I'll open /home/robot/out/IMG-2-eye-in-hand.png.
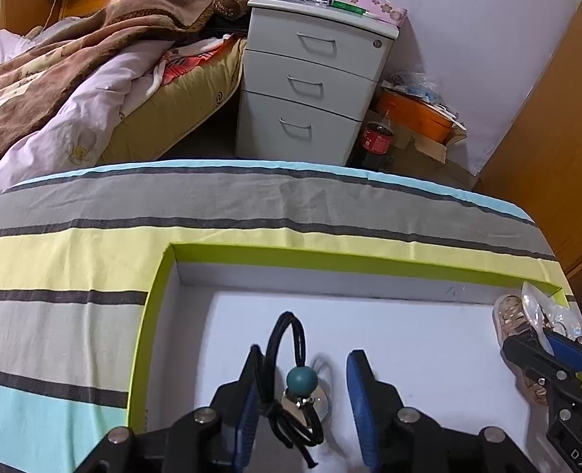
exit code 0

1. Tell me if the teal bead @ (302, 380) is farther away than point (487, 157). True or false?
False
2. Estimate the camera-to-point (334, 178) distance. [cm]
22.1 cm
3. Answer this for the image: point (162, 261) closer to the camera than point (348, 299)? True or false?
True
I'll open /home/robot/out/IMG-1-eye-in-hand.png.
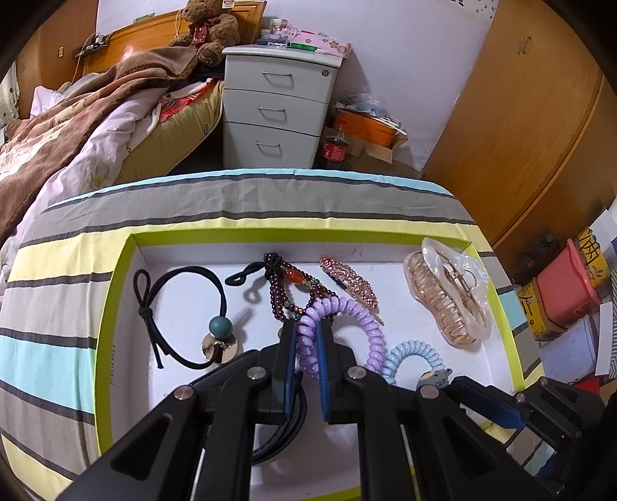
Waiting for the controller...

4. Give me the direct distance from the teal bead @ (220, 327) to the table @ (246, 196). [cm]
12.6 cm
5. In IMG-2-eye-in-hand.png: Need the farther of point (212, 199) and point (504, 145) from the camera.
Point (504, 145)
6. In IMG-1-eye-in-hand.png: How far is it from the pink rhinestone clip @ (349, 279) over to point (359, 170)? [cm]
104.5 cm
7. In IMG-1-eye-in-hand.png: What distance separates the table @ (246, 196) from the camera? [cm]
20.2 cm
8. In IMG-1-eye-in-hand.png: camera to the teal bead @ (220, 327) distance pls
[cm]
11.9 cm
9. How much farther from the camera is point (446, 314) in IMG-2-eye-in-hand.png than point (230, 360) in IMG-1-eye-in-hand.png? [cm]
4.9 cm
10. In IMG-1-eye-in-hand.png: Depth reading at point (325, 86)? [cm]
61.7 cm
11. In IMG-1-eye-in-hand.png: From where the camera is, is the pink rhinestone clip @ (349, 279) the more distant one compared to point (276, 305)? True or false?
True
